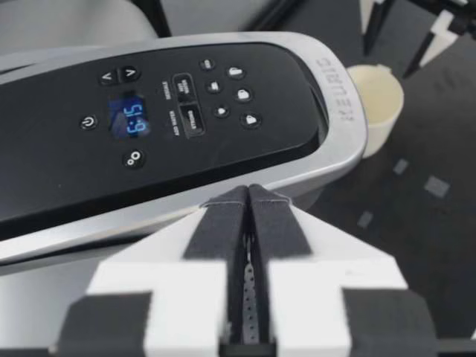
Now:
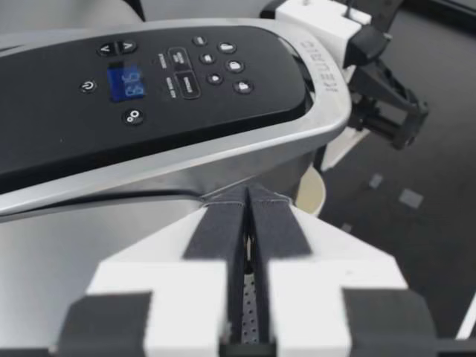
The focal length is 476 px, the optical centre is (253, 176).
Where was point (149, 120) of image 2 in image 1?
[150, 162]
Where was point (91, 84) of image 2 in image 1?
[91, 120]
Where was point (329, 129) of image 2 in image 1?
[342, 166]
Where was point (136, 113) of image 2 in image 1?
[137, 155]
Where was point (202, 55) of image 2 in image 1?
[209, 82]
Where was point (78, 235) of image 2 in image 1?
[79, 287]
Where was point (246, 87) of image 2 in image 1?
[254, 121]
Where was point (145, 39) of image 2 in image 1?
[150, 63]
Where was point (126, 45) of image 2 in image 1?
[128, 72]
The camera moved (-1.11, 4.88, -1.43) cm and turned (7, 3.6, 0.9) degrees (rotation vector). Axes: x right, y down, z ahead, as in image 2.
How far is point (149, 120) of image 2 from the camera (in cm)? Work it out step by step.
Same point in image 1: (150, 162)
Lens distortion: small
Corrected for the turn = (150, 162) rotated by (-7, -3.6, -0.9) degrees = (118, 222)
Parallax in y = 222 - 120 = 102 px
Pixels from centre = 222 - 176 = 46 px
Depth = (focal length × move down - pixels from centre × move ahead) / parallax = (476 × 4.88 - 46 × (-1.43)) / 102 = (2322.88 - (-65.78)) / 102 = 2388.66 / 102 = 23.4 cm
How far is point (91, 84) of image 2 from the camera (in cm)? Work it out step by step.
Same point in image 1: (91, 120)
Lens distortion: small
Corrected for the turn = (91, 120) rotated by (-7, -3.6, -0.9) degrees = (58, 181)
Parallax in y = 181 - 84 = 97 px
Pixels from centre = 181 - 176 = 5 px
Depth = (focal length × move down - pixels from centre × move ahead) / parallax = (476 × 4.88 - 5 × (-1.43)) / 97 = (2322.88 - (-7.15)) / 97 = 2330.03 / 97 = 24.0 cm
